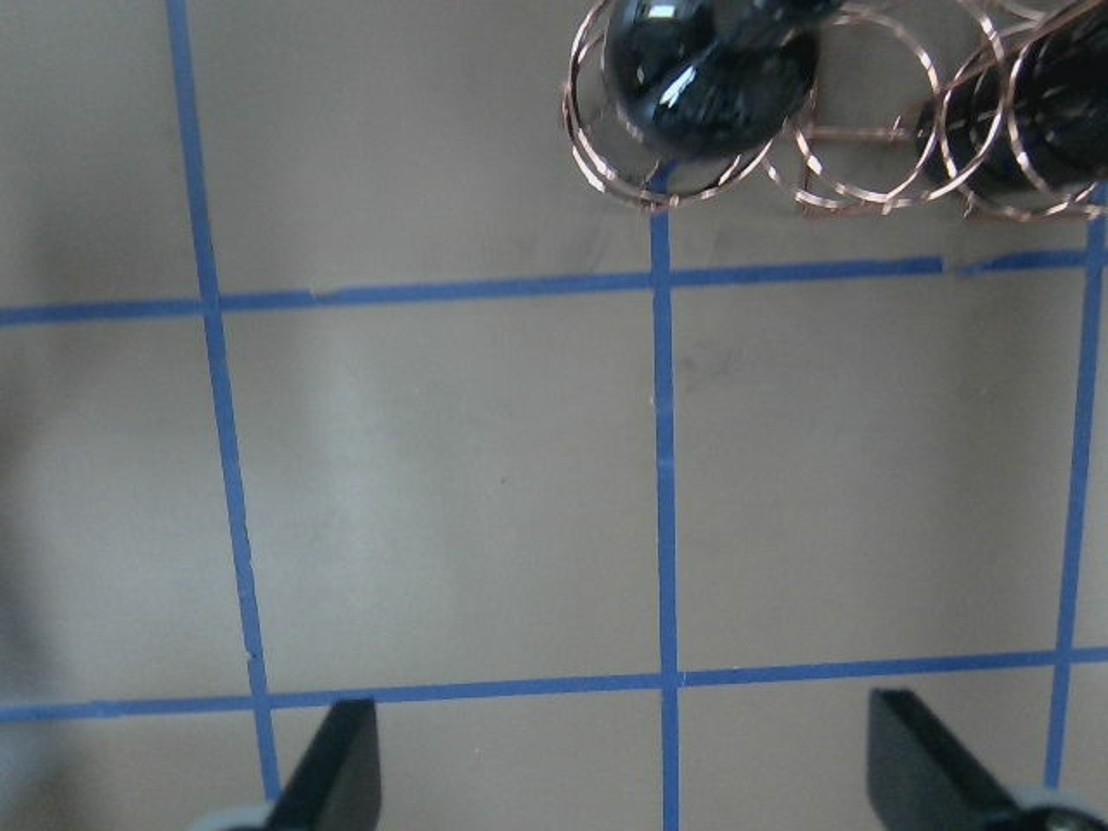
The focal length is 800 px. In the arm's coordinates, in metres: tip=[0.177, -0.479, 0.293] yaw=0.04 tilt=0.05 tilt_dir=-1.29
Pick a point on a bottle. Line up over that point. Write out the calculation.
Bottle: pixel (705, 77)
Going straight down, the gripper lands at: (574, 447)
Error right in the picture ≈ 0.038 m
Error up in the picture ≈ 0.150 m
Picture right, in the arm's axes = (cos(yaw), sin(yaw)) = (cos(0.04), sin(0.04)) = (0.999, 0.040)
Picture up, in the arm's axes = (-sin(yaw), cos(yaw)) = (-0.040, 0.999)
Move = error right × picture right + error up × picture up = 0.038 × (0.999, 0.040) + 0.150 × (-0.040, 0.999) = (0.032, 0.151) m
Goal = tip + move = (0.177, -0.479) + (0.032, 0.151) = (0.209, -0.328) m
Distance to move = √(0.032² + 0.151²) = 0.154 m
Lined up already (within 0.02 m)? 0.154 ≥ 0.02, so no
